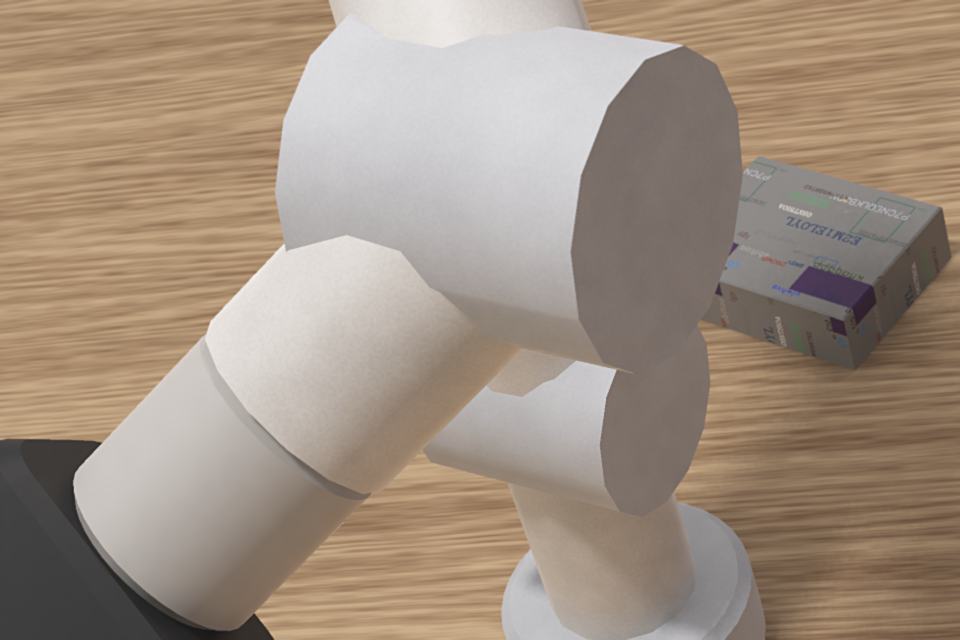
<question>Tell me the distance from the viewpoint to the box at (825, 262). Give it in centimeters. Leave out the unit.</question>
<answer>108.2</answer>
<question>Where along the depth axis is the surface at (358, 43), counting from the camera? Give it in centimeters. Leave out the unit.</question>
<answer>58.5</answer>
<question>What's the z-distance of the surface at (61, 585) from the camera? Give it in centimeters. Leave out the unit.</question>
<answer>59.6</answer>
